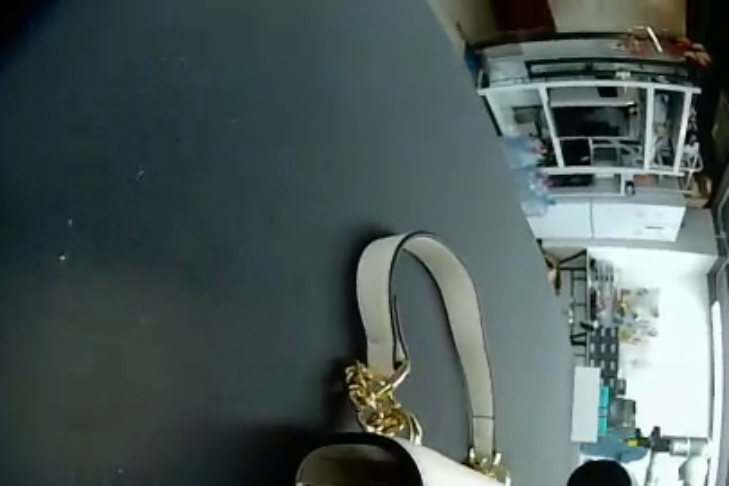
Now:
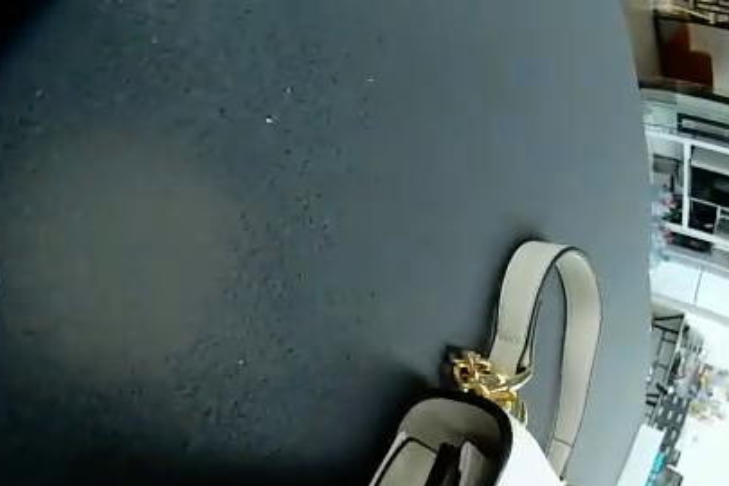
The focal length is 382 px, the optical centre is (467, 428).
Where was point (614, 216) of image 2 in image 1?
[467, 182]
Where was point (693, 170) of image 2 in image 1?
[555, 110]
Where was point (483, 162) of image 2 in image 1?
[296, 185]
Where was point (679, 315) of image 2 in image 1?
[582, 252]
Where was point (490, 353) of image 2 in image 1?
[367, 358]
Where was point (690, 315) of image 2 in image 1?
[592, 249]
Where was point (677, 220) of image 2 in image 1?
[552, 163]
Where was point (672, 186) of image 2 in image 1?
[538, 132]
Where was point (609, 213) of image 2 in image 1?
[459, 181]
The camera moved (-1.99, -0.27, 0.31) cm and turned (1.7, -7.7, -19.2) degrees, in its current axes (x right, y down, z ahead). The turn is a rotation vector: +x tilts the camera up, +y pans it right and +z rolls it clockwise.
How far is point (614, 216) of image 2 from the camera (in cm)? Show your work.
Match in image 1: (467, 182)
Lens distortion: too large to triangulate
Depth ≈ 24.7 cm
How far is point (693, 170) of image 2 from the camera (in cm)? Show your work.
Match in image 1: (555, 110)
Lens distortion: too large to triangulate
Depth ≈ 240.5 cm
